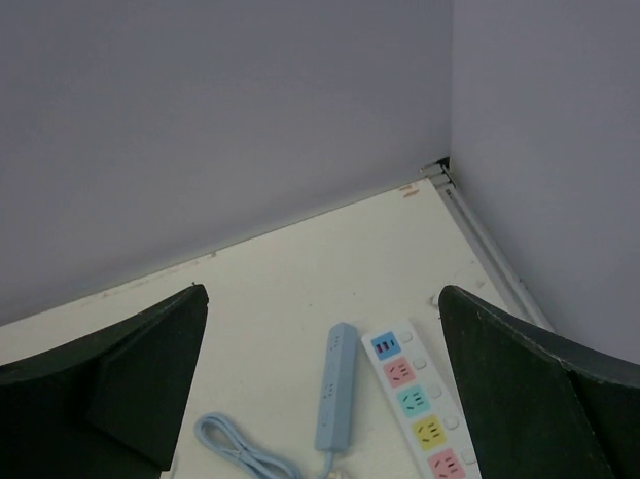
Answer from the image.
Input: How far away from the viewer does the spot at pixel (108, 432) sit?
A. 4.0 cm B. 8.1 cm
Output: B.
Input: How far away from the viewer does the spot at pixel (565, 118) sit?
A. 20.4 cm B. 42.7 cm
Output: B.
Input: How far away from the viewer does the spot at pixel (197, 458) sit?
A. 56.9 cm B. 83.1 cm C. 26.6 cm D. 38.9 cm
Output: A.
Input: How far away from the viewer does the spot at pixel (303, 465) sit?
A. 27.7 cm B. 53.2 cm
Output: B.
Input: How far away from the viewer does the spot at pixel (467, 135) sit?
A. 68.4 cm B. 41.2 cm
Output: A.
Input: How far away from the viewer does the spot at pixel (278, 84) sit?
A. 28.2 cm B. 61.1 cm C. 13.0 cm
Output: B.
